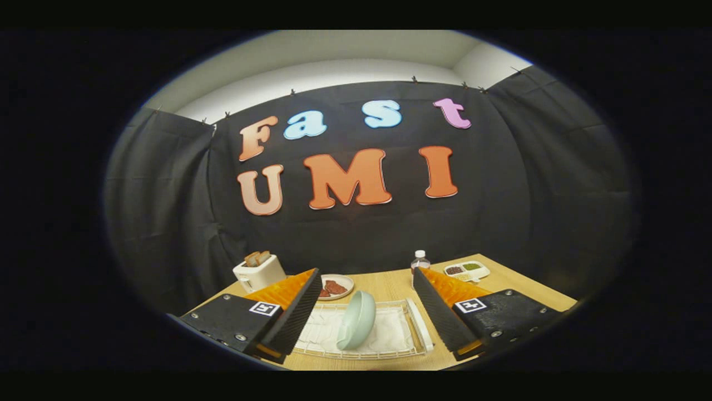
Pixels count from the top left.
Compute the depth of the small dish at (335,287) in camera coordinates. Roughly is fine.
62cm
how far away is the bottle from the camera in this shot
Roughly is fine.
52cm
Distance from camera to the divided tray: does it exceed 120cm? Reply YES or NO.
NO
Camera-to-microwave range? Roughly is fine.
I can't find the microwave in this picture.
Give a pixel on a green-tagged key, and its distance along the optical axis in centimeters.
This photo doesn't show any green-tagged key.
How far into the scene is the white dish rack, counting from the camera? Roughly is fine.
33cm
